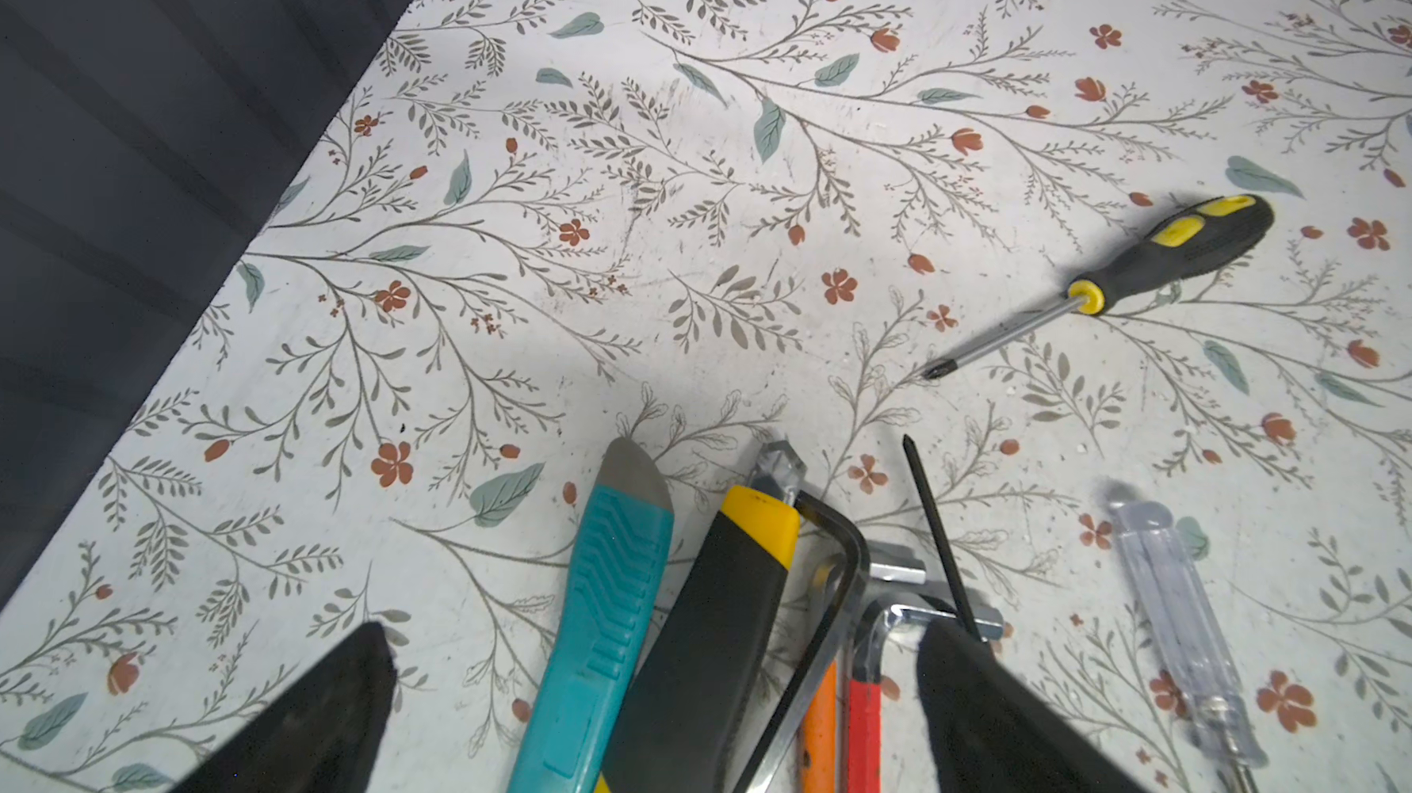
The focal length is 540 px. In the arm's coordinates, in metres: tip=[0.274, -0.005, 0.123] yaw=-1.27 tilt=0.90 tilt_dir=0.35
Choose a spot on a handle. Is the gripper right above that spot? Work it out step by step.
Handle: at (685, 700)
Going straight down, the gripper lands at: (666, 634)
Gap right in the picture ≈ 0.006 m
Gap up in the picture ≈ -0.018 m
Picture right, in the arm's axes = (cos(yaw), sin(yaw)) = (cos(-1.27), sin(-1.27)) = (0.296, -0.955)
Picture up, in the arm's axes = (-sin(yaw), cos(yaw)) = (0.955, 0.296)
Move = gap right · picture right + gap up · picture up = 0.006 · (0.296, -0.955) + (-0.018) · (0.955, 0.296) = (-0.015, -0.011) m
Target = tip + move = (0.274, -0.005) + (-0.015, -0.011) = (0.259, -0.016) m
Distance to move = √((-0.015)² + (-0.011)²) = 0.019 m
Lined up (within 0.02 m)? 0.019 < 0.02, so yes
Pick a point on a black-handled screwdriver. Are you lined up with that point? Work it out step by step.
Black-handled screwdriver: at (1214, 232)
Going straight down, the gripper lands at: (666, 634)
Gap right in the picture ≈ 0.229 m
Gap up in the picture ≈ 0.136 m
Picture right, in the arm's axes = (cos(yaw), sin(yaw)) = (cos(-1.27), sin(-1.27)) = (0.296, -0.955)
Picture up, in the arm's axes = (-sin(yaw), cos(yaw)) = (0.955, 0.296)
Move = gap right · picture right + gap up · picture up = 0.229 · (0.296, -0.955) + 0.136 · (0.955, 0.296) = (0.198, -0.178) m
Target = tip + move = (0.274, -0.005) + (0.198, -0.178) = (0.472, -0.183) m
Distance to move = √(0.198² + (-0.178)²) = 0.266 m
Lined up (within 0.02 m)? 0.266 ≥ 0.02, so no
